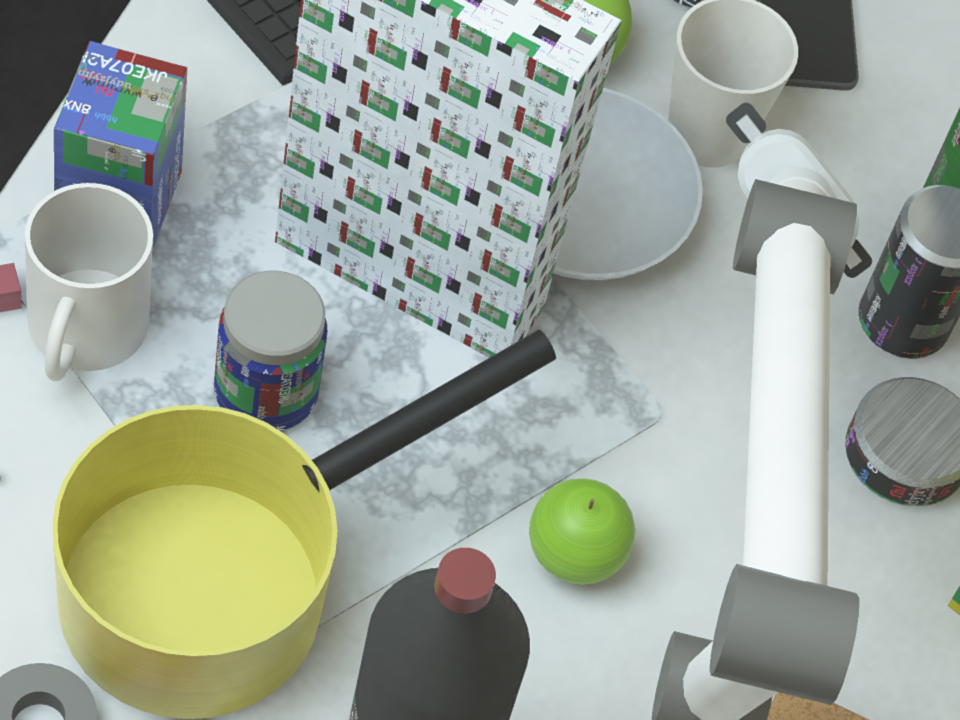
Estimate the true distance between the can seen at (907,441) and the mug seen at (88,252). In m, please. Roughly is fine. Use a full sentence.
distance from the can seen at (907,441) to the mug seen at (88,252) is roughly 0.6 metres

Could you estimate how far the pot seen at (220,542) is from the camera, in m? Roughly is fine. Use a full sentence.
The camera is separated from the pot seen at (220,542) by 1.7 metres.

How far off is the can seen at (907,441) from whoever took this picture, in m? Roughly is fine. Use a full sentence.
The can seen at (907,441) sits 1.8 metres from the camera.

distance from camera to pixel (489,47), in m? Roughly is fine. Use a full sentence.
The distance between the lens and pixel (489,47) is 1.6 metres.

